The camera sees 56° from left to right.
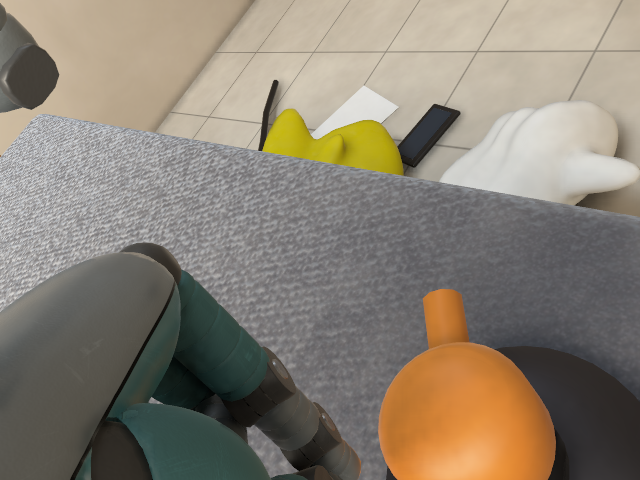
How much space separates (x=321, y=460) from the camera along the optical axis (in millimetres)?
174

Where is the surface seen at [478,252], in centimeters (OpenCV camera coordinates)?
(9.1, 0.7, 34.7)

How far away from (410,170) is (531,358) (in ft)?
3.871

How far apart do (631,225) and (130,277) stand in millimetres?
273

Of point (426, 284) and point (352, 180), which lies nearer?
point (426, 284)

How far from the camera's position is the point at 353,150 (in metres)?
1.401

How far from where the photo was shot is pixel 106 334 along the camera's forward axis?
0.342 feet

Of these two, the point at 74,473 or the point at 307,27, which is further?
the point at 307,27

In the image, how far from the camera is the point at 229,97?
2.074m

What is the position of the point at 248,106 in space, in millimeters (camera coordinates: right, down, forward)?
(-234, -437, 1975)

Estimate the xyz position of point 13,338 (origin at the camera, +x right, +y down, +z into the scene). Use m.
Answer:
(-0.050, 0.016, 0.098)

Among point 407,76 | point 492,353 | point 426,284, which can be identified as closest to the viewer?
point 492,353

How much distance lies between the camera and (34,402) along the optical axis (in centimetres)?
8.6

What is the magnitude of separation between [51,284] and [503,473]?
5.60 inches

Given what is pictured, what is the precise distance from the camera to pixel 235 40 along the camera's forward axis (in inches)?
90.37

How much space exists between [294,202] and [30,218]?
382 millimetres

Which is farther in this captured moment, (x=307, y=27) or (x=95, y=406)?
(x=307, y=27)

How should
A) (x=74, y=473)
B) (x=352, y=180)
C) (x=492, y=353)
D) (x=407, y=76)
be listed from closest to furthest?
1. (x=74, y=473)
2. (x=492, y=353)
3. (x=352, y=180)
4. (x=407, y=76)

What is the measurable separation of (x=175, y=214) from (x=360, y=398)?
272 millimetres

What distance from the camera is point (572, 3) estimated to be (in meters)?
1.455

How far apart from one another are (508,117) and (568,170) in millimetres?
250

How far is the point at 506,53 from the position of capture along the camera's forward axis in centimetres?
147.8

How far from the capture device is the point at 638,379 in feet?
0.876
